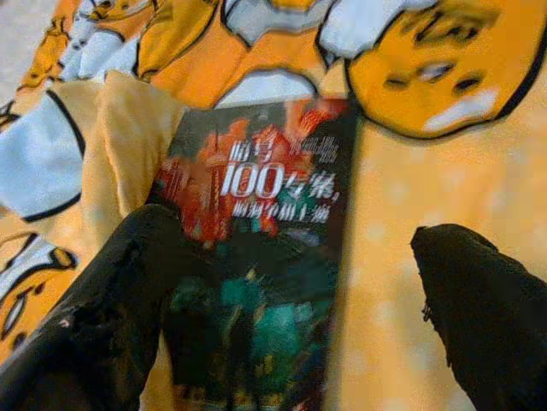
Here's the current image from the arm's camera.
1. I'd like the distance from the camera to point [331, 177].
0.215 metres
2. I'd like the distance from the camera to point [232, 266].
0.210 metres
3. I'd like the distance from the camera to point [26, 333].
0.254 metres
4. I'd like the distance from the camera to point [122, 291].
0.066 metres
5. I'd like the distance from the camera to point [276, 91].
0.276 metres
